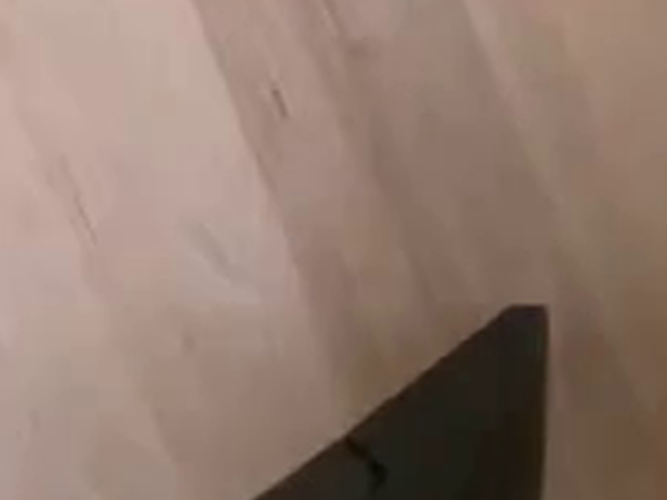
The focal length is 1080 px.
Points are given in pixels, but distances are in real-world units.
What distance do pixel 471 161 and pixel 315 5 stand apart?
0.91 inches

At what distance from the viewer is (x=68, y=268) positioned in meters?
0.12

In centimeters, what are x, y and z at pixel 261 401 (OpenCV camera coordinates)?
(-0.7, 1.5, 11.7)

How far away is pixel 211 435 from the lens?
0.12 meters

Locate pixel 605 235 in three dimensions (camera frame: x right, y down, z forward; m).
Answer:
(0.028, -0.001, 0.111)

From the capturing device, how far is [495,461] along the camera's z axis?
7.7cm

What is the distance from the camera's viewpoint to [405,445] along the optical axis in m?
0.08

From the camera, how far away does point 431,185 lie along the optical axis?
0.11 metres

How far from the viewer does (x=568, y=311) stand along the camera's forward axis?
112 millimetres

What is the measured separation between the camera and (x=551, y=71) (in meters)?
0.11

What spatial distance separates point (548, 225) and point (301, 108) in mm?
28

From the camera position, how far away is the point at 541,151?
0.367 feet

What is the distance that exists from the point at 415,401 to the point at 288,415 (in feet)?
0.12

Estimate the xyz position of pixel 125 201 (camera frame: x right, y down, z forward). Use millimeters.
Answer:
(-20, -5, 119)

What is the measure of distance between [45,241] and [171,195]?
0.044 feet

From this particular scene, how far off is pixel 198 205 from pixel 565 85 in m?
0.04

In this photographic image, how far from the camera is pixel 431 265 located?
114 mm
